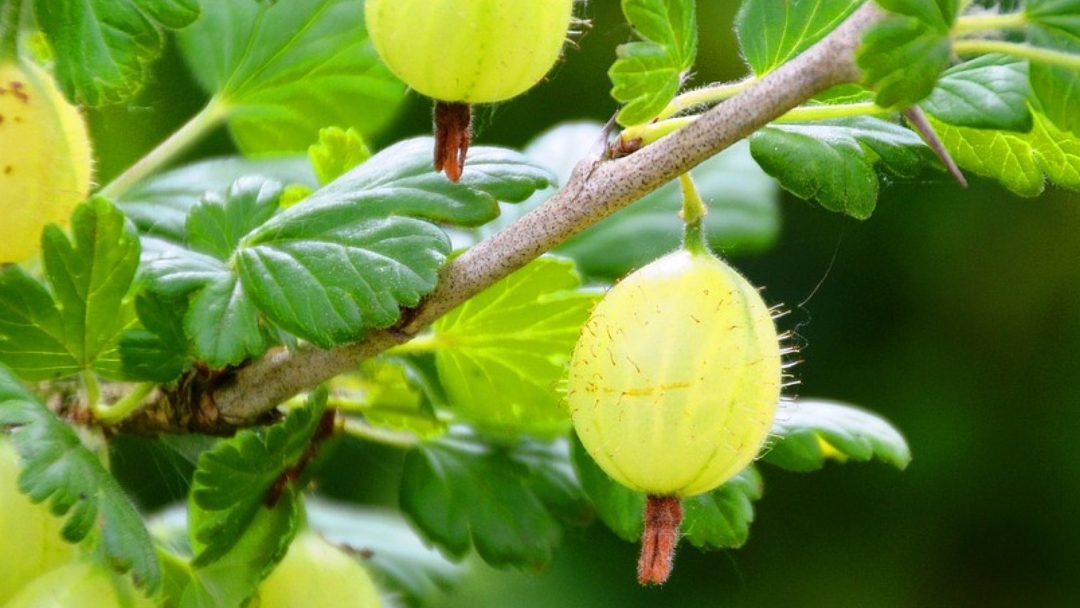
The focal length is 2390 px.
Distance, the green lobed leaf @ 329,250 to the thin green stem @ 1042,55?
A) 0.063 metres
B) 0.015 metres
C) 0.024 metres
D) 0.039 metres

A

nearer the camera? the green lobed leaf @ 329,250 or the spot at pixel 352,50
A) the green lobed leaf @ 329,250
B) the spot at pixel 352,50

A

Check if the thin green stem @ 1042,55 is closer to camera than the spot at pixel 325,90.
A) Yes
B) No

A

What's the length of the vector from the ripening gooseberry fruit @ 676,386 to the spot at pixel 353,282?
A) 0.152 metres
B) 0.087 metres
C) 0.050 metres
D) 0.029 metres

D

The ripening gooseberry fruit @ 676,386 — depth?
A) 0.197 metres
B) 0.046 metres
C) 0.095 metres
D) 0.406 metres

A

